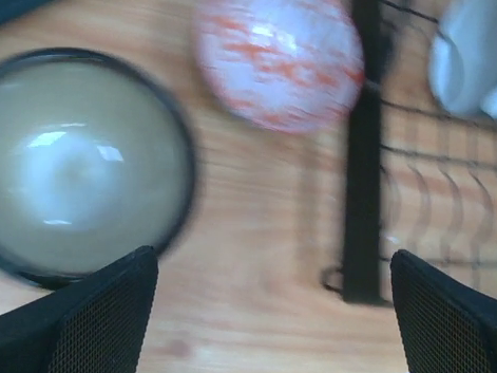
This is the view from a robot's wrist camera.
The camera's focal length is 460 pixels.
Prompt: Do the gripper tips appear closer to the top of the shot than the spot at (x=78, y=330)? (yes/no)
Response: Yes.

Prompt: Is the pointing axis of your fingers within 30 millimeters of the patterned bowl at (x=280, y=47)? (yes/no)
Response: no

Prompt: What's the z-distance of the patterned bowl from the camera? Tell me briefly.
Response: Close to 347 millimeters.

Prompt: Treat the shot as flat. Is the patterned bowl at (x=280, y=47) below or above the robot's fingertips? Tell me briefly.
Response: The patterned bowl at (x=280, y=47) appears above the robot's fingertips in the shot.

